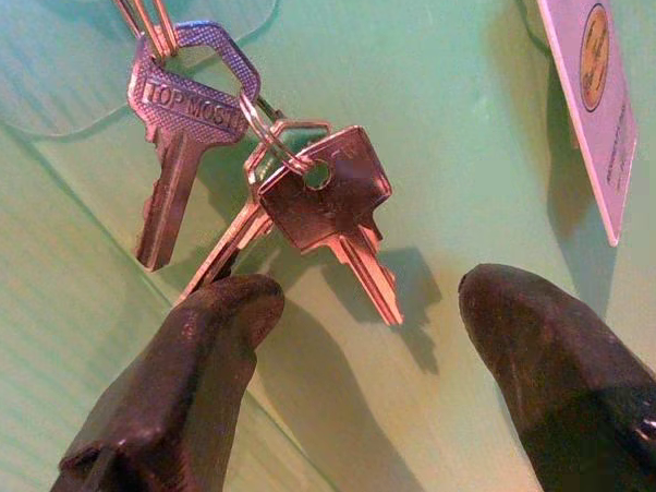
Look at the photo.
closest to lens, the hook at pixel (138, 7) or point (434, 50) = hook at pixel (138, 7)
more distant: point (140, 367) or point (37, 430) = point (37, 430)
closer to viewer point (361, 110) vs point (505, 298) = point (505, 298)
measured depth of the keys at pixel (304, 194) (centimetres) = 9.6
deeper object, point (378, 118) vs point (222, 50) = point (378, 118)
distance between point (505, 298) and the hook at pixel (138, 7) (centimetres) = 8.5
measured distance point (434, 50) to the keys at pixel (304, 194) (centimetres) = 5.8
